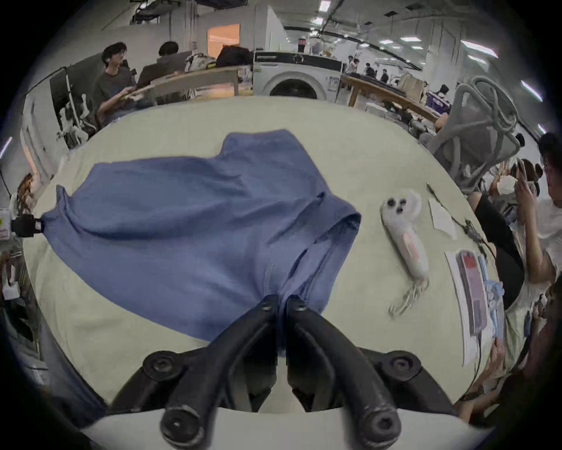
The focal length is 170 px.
Operator: What depth would a depth sensor at the camera report for the spot at pixel 374,108 (centimetres)?
Robot: 158.2
Operator: 62cm — is the spot at pixel 243,145 closer than that to the camera? (yes/no)
Robot: Yes
Operator: Please tell me whether the spot at pixel 393,235 or the spot at pixel 377,296 is farther from the camera.
Robot: spot at pixel 393,235
Operator: How far is it from the spot at pixel 393,235 over to the spot at pixel 374,108 (centimetres)?
Robot: 230.5
